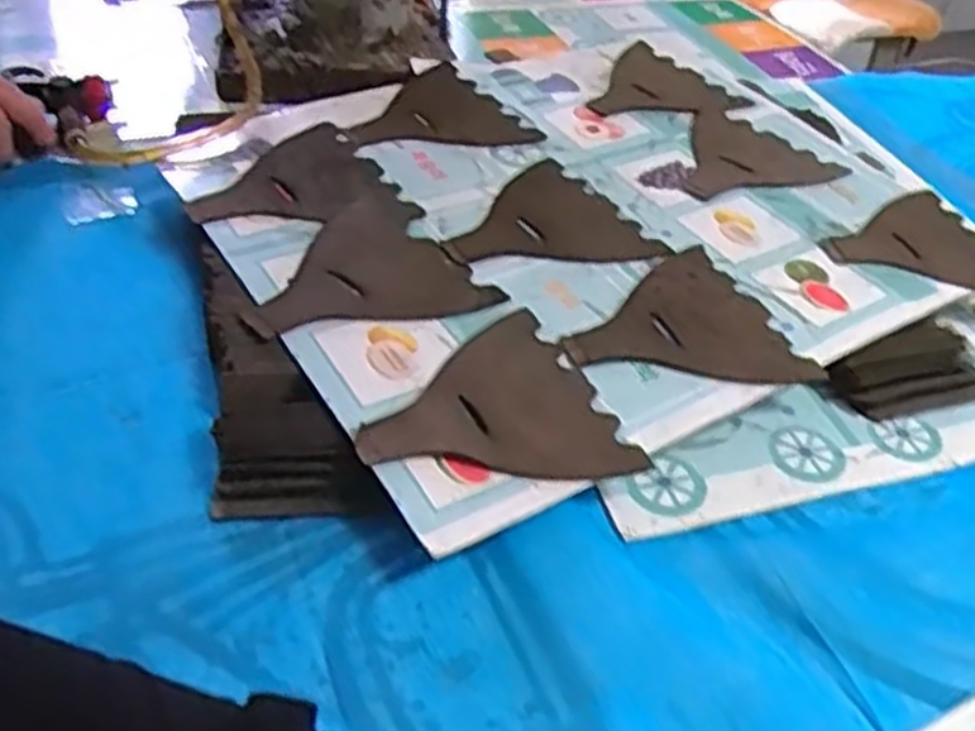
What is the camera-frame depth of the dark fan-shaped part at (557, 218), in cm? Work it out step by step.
Edges: (440, 244), (663, 242)
Actual size across the view ≈ 14.2 cm
Size in the image = √((663 - 440)² + (244 - 242)²) = 223 px
Focal length ≈ 980 px
Distance = focal length · actual size / size in the image = 980 · 14.2 / 223 = 62.4 cm
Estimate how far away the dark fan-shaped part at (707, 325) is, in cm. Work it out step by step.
Edges: (559, 343), (822, 371)
Actual size across the view ≈ 15.0 cm
Size in the image = √((822 - 559)² + (371 - 343)²) = 264 px
Distance = focal length · actual size / size in the image = 980 · 15.0 / 264 = 55.7 cm
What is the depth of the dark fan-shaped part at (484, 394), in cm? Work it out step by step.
Edges: (357, 453), (646, 455)
Actual size across the view ≈ 14.3 cm
Size in the image = √((646 - 357)² + (455 - 453)²) = 289 px
Distance = focal length · actual size / size in the image = 980 · 14.3 / 289 = 48.5 cm
